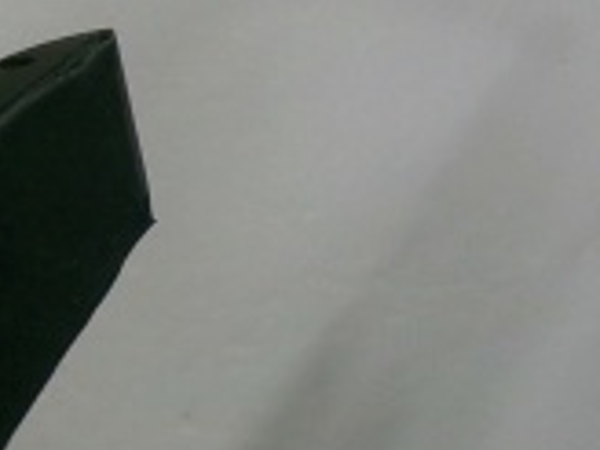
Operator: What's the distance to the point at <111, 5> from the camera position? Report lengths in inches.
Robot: 7.8 inches.
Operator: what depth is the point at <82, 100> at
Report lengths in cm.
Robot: 8.5 centimetres.
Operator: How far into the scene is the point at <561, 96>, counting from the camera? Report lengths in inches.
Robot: 7.1 inches.
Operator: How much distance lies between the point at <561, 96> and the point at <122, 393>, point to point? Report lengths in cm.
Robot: 11.4 centimetres.
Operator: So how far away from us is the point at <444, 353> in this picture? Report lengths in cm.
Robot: 16.2 centimetres.
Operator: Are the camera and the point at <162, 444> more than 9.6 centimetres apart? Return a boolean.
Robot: True
